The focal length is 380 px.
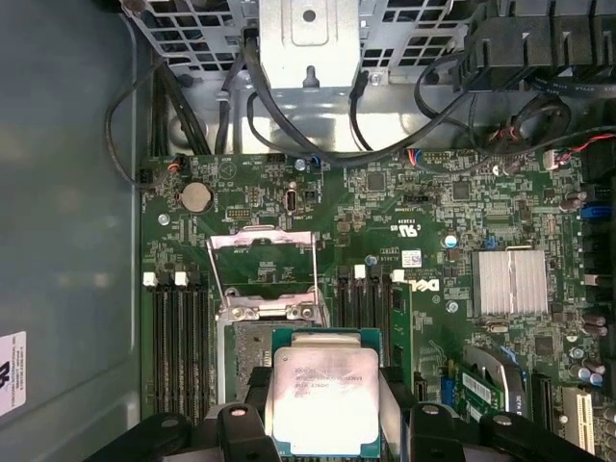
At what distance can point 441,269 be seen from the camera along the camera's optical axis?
0.26 meters

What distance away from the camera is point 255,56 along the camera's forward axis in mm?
196

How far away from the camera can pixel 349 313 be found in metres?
0.26

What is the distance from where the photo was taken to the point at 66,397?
184 mm

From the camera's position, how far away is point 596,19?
0.625 feet

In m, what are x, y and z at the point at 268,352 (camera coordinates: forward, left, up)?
(0.253, 0.025, -0.078)

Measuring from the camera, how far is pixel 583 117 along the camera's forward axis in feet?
0.85

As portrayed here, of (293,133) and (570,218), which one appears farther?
(570,218)

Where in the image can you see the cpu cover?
(262,234)

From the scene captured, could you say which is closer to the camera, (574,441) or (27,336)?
(27,336)

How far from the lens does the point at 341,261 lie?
0.849 feet

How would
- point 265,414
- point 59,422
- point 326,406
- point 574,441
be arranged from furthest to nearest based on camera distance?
point 574,441, point 59,422, point 326,406, point 265,414

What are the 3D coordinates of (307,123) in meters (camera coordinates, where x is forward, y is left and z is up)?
(0.279, -0.001, 0.081)

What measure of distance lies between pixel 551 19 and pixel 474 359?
18.4 cm

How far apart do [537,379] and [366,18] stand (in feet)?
0.82

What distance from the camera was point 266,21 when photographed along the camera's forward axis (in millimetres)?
185

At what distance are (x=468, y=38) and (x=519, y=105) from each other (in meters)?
0.07

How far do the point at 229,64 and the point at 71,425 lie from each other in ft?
0.77
